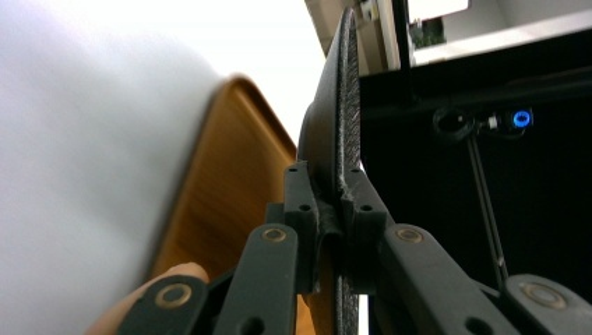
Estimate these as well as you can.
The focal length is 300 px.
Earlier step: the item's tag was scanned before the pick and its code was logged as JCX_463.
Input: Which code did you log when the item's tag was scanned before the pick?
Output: JCX_463
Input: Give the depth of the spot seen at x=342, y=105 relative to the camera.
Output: I'd estimate 11.4 cm.
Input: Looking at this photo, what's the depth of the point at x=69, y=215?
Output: It's roughly 11.5 cm from the lens.
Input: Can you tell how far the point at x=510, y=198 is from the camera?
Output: Somewhere near 114.8 cm.
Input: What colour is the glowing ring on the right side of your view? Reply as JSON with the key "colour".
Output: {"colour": "blue"}
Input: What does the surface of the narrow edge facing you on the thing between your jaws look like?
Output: grainy, speckled dark grey
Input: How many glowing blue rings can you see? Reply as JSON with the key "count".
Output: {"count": 1}
